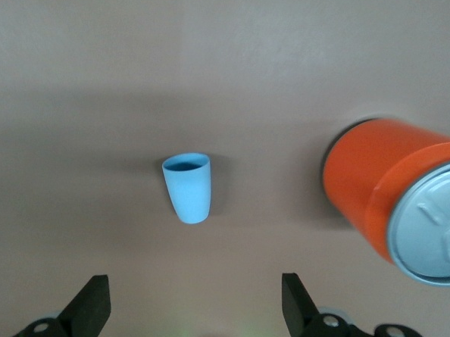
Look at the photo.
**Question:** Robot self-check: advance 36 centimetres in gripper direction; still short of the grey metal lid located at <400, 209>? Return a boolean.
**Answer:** false

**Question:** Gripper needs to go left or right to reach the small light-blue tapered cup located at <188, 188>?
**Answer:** left

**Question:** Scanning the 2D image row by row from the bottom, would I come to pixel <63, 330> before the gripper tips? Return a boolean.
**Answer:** true

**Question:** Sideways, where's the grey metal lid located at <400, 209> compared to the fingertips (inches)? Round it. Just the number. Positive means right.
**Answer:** 9

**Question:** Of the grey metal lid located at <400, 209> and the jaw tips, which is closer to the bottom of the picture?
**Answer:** the jaw tips

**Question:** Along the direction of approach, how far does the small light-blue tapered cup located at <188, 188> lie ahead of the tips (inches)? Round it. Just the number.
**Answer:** 12

